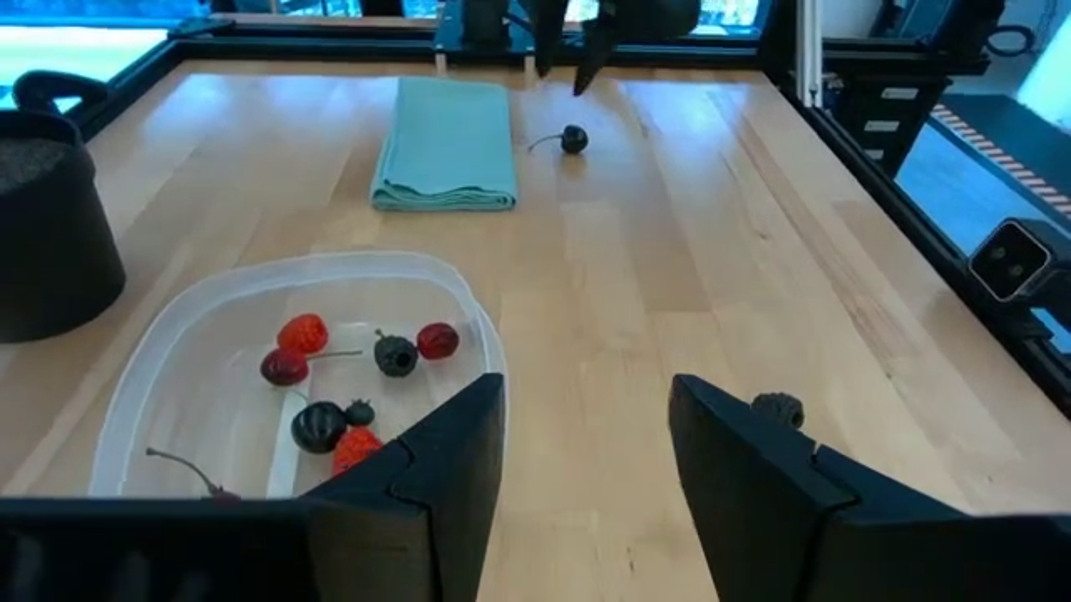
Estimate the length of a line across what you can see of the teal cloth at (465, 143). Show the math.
Real size ~ 11.1 cm
Opposite edges: (384, 143), (511, 143)
Size in the image = 511 - 384 = 127 px
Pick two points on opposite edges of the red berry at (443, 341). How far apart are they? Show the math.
Real size ~ 2.4 cm
Opposite edges: (417, 341), (459, 341)
Size in the image = 459 - 417 = 42 px
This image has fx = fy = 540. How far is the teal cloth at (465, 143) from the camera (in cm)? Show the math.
Depth = focal length * real size / size in the image = 540 * 11.1 / 127 = 47.2 cm
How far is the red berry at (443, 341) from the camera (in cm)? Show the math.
Depth = focal length * real size / size in the image = 540 * 2.4 / 42 = 30.9 cm
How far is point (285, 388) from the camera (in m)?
0.299
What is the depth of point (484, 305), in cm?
35.8
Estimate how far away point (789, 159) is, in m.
0.523
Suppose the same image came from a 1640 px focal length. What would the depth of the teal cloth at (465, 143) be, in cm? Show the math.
Depth = focal length * real size / size in the image = 1640 * 11.1 / 127 = 143.3 cm
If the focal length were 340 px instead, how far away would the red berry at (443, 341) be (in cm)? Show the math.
Depth = focal length * real size / size in the image = 340 * 2.4 / 42 = 19.4 cm
